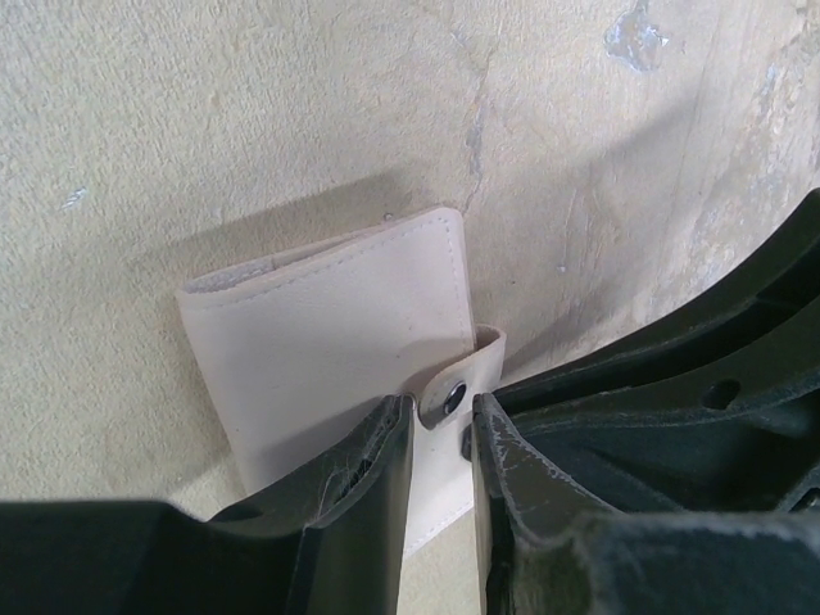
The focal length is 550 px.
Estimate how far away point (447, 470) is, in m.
0.18
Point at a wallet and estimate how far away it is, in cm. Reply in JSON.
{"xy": [331, 326], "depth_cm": 13.3}
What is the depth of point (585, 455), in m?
0.16
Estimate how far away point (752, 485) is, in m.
0.14
